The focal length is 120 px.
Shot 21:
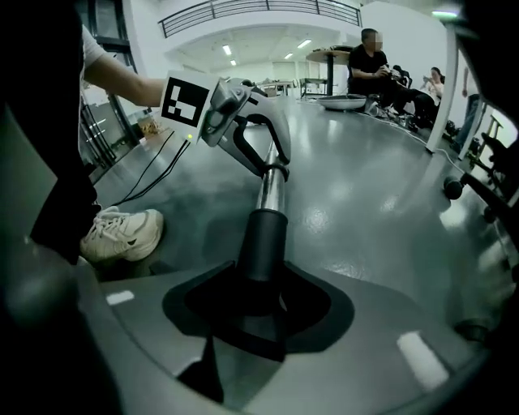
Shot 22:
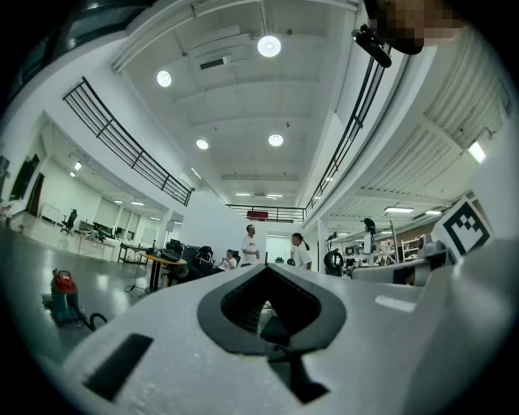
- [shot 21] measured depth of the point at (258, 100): 0.164 meters
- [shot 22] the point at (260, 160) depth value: 6.581 meters
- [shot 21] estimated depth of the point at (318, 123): 0.516 meters
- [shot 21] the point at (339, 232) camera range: 0.152 meters
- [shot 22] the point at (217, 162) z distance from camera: 6.940 meters
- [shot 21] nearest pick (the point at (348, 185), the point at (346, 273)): The point at (346, 273)
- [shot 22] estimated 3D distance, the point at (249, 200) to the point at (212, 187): 3.280 meters
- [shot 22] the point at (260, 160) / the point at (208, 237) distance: 4.723 meters
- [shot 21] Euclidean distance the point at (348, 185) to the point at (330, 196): 0.051 meters
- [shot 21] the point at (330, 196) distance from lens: 0.199 meters
